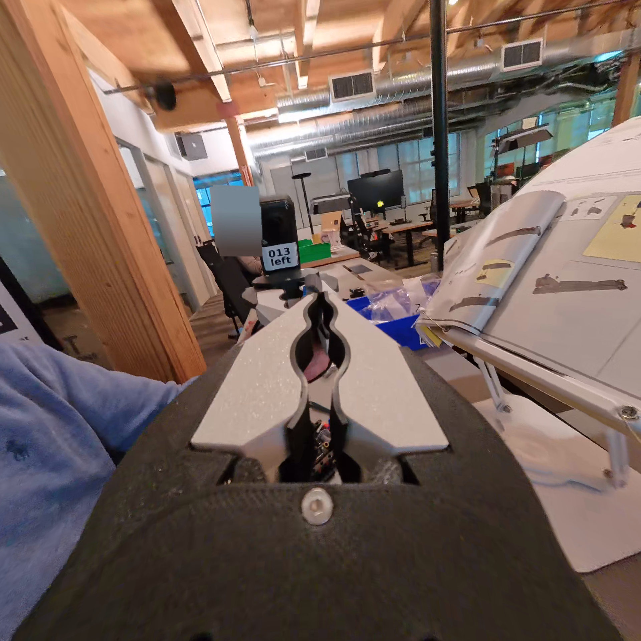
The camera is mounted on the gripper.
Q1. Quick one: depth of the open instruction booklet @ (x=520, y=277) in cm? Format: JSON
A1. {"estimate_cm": 32.0}

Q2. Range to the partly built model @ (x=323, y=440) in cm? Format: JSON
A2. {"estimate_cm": 43.2}

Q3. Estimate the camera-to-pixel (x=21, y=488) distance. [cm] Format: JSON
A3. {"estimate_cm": 26.6}

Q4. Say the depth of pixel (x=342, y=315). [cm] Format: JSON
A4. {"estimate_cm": 11.2}

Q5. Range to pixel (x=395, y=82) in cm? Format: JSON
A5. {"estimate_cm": 406.1}

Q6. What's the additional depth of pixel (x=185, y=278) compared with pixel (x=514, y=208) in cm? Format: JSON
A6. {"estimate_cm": 419.7}

